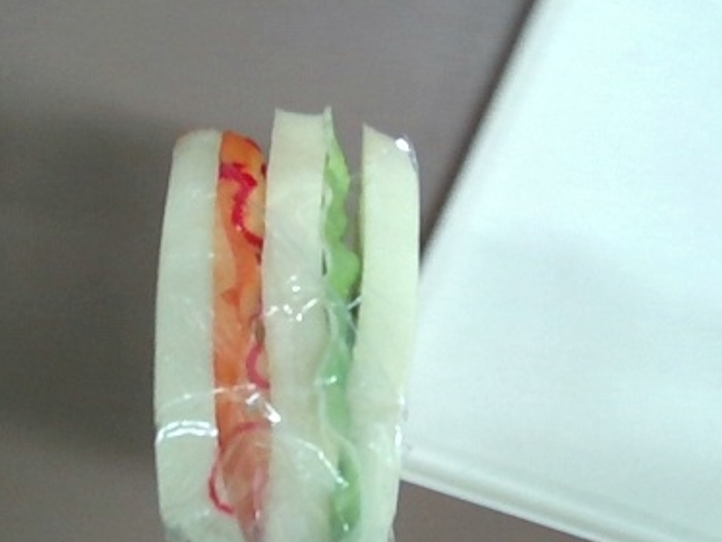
What is the depth value of the sandwich near (279, 422), in cm? Digits only.
11.5
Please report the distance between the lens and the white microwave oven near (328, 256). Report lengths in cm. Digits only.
Not in the image
Give me the depth of the point at (4, 33). Report lengths in cm. Digits only.
30.7
